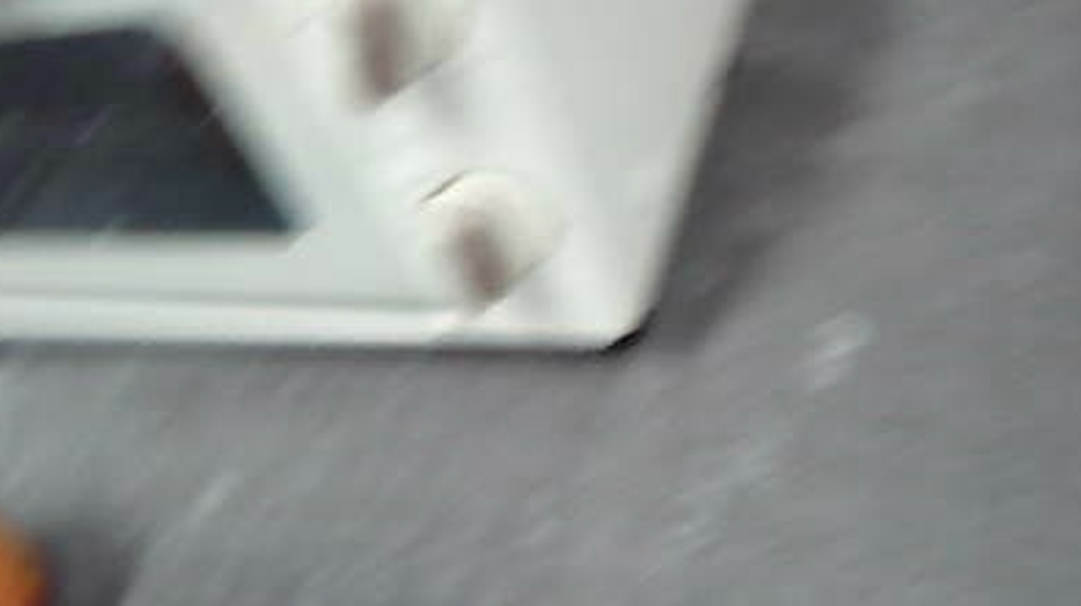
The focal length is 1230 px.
What would you say the width of the knob seen at [492, 239] is? Report lengths in cm. Just the number. 2.9
Give me the depth of the knob seen at [492, 239]. Report lengths in cm. Just the number. 34.8
